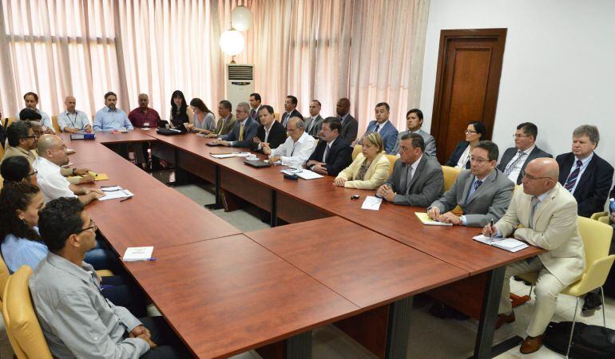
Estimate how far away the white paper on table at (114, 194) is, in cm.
361.9
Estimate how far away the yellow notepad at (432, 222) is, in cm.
317.2
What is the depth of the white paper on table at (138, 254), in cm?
242.0
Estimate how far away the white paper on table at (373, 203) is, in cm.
356.4
